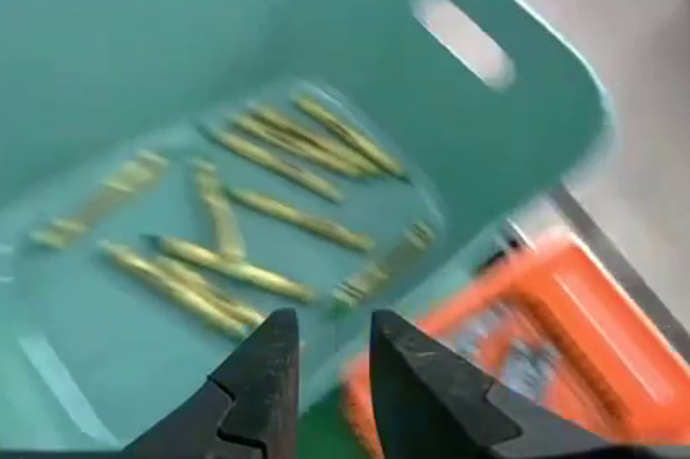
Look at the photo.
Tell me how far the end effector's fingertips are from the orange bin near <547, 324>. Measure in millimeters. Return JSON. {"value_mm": 234}
